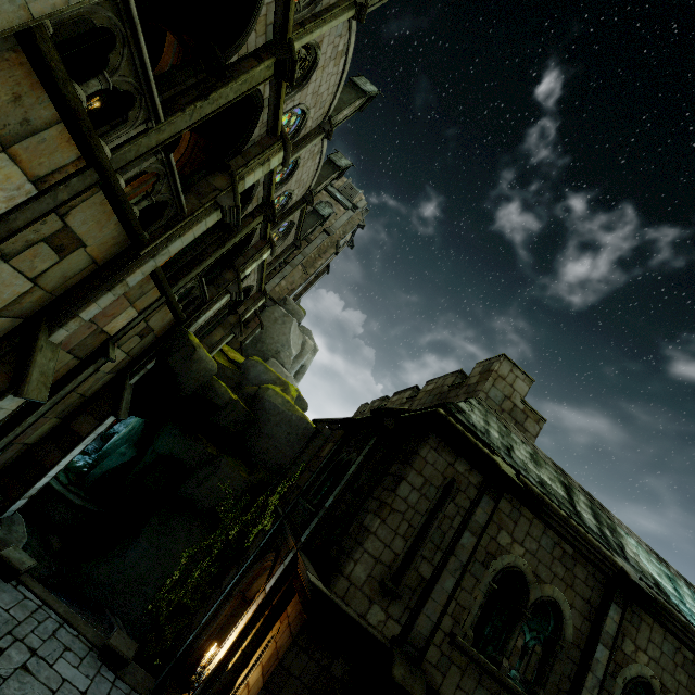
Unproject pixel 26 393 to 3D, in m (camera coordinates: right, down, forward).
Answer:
(-6.88, 0.99, 7.45)

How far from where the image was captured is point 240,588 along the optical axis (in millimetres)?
10758

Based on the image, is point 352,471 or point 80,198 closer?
point 80,198

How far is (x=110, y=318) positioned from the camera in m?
10.4

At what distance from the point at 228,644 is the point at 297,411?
13022mm

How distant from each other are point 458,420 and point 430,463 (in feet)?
4.06

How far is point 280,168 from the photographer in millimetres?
18312

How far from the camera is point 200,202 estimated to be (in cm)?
970

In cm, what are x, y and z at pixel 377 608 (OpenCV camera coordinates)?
(58, 504, 671)

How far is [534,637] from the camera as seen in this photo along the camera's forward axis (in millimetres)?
14750

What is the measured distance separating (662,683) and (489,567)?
494 cm

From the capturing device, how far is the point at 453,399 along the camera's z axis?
1155 cm

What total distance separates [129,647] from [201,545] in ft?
17.0

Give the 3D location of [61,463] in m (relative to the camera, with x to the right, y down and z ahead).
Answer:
(-10.18, 4.11, 12.36)

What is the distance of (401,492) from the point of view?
742cm

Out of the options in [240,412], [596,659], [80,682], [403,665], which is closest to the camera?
[403,665]

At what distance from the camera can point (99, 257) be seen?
8.27 m

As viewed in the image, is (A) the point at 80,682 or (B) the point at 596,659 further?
(A) the point at 80,682

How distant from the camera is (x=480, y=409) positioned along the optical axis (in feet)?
31.2

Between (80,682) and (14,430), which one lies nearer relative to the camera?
(80,682)

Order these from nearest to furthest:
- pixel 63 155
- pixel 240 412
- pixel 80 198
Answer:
1. pixel 63 155
2. pixel 80 198
3. pixel 240 412

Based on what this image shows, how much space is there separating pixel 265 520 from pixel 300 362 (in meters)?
21.2

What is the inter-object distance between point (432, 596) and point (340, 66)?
21.3 m
